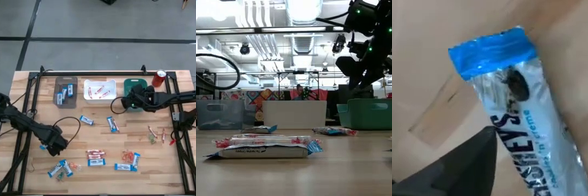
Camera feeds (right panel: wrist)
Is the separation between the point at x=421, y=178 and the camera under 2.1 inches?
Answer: No.
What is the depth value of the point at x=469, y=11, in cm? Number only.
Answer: 9.4
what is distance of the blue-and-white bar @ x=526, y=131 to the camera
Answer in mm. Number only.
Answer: 94
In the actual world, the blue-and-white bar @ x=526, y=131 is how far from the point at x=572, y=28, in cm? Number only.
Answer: 4.0
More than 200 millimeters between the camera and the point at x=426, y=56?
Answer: No.
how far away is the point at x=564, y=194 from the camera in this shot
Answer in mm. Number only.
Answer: 105
